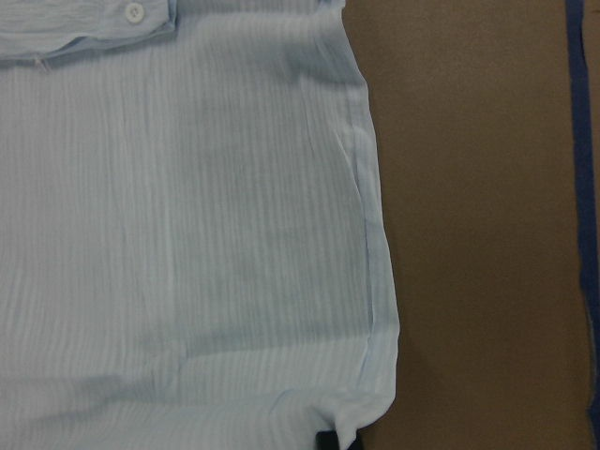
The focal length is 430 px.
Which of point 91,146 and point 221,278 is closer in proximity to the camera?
point 221,278

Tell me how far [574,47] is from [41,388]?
374mm

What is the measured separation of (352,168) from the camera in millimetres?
253

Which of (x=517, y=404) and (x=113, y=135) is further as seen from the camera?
(x=113, y=135)

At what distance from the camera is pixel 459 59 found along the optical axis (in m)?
0.253

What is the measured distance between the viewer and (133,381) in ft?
0.851

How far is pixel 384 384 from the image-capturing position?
0.777ft

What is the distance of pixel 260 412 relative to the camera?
0.699 ft

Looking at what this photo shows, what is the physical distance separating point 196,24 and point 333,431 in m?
0.250

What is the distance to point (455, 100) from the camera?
25.1cm

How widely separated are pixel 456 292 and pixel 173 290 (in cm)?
16.4

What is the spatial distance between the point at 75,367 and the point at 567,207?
30.1cm

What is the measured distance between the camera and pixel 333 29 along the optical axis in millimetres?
249

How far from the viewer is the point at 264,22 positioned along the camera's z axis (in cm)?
27.2

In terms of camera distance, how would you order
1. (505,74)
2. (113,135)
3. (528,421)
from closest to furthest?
1. (528,421)
2. (505,74)
3. (113,135)

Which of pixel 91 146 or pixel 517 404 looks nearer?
pixel 517 404

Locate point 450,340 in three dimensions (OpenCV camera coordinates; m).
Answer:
(0.081, 0.064, 0.236)

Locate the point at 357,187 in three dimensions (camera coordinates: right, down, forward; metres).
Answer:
(0.033, -0.021, 0.252)

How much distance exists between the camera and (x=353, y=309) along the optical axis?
245 millimetres

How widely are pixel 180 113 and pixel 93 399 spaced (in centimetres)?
18.4

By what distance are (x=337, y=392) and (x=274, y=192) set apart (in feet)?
0.388

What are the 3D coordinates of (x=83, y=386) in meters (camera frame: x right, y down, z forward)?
(-0.132, 0.099, 0.263)

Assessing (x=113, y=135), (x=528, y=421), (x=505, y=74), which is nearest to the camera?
(x=528, y=421)
